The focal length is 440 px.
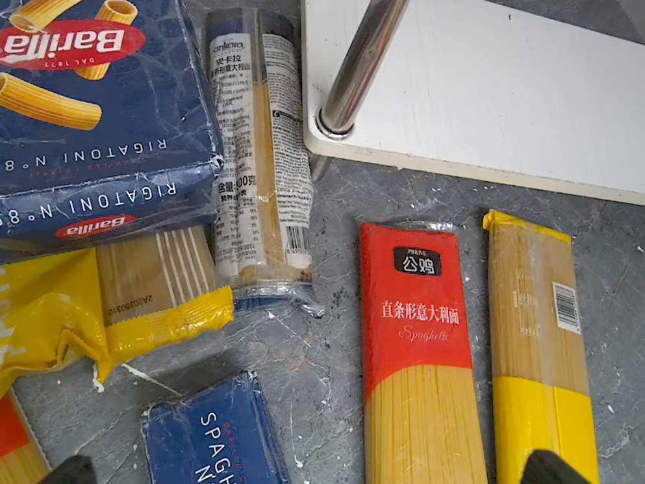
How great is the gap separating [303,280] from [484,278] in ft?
0.591

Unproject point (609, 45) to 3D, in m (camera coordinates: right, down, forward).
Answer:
(0.317, -0.204, 0.487)

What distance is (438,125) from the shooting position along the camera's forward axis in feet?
1.175

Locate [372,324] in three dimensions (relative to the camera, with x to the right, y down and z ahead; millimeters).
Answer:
(36, 56, 322)

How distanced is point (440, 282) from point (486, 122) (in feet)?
0.455

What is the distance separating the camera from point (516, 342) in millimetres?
350

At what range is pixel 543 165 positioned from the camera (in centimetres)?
37.7

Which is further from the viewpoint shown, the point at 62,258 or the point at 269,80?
the point at 269,80

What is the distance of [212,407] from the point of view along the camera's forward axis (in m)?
0.254

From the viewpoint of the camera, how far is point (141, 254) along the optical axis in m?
0.281

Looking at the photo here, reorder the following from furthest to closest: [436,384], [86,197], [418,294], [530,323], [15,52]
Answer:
[530,323] > [418,294] > [436,384] > [15,52] > [86,197]

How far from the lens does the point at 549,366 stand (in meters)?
0.346

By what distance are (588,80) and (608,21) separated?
296mm

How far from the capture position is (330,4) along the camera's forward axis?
1.229 ft

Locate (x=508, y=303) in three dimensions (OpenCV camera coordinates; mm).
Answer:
(153, 46, 365)

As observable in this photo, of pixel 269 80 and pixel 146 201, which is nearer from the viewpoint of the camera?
pixel 146 201

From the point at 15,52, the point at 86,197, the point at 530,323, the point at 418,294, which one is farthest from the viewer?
the point at 530,323

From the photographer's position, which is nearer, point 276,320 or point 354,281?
point 276,320

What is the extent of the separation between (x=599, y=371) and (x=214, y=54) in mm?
427

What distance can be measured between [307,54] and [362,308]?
0.629 feet

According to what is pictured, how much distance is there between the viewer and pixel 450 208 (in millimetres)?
415

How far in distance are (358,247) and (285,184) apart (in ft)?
0.274

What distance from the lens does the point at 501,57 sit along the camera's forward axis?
420 mm
